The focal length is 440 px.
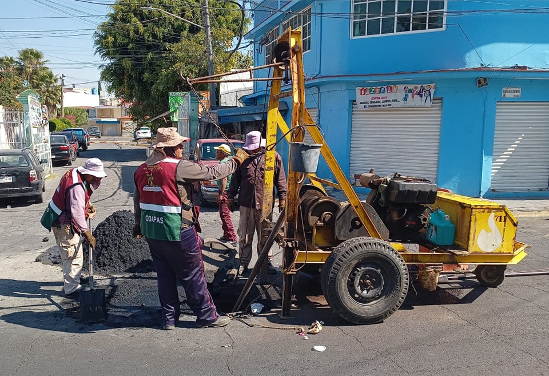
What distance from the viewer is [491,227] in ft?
16.3

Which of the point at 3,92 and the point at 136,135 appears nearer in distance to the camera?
the point at 3,92

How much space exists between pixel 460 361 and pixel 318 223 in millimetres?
1956

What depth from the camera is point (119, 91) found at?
27.7 metres

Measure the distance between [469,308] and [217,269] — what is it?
3271mm

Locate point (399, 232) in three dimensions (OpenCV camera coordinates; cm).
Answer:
(158, 56, 552)

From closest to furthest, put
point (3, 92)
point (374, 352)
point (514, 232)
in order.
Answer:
point (374, 352), point (514, 232), point (3, 92)

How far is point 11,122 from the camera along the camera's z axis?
16.2 m

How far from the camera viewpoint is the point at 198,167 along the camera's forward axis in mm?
4219

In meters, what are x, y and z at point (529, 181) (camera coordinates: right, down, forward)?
(7.61, -0.19, 13.02)

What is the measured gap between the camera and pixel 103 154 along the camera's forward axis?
30609 mm

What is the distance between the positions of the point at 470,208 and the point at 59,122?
4790 centimetres

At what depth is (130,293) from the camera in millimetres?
5328

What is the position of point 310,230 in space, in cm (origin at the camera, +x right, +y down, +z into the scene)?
(42, 49, 509)

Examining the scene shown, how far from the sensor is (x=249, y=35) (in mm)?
20734

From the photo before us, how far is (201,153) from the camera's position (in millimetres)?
12750

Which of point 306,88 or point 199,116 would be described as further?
point 199,116

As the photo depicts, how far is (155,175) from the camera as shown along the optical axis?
13.7 feet

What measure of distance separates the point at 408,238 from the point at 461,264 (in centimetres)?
71

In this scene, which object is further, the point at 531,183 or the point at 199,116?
the point at 199,116

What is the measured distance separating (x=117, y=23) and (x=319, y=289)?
81.1 ft

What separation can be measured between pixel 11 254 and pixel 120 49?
2096cm

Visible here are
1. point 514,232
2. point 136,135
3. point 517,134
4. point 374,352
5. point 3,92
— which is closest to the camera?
point 374,352
